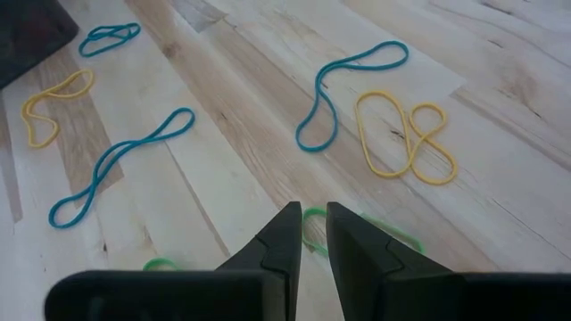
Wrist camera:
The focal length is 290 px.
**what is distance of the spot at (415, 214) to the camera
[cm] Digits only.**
18.4

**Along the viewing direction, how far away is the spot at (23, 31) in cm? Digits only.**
33.3

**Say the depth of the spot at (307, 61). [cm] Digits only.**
26.5

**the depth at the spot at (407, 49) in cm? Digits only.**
24.8

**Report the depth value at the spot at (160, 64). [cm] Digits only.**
30.6

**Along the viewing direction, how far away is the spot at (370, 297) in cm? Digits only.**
6.5

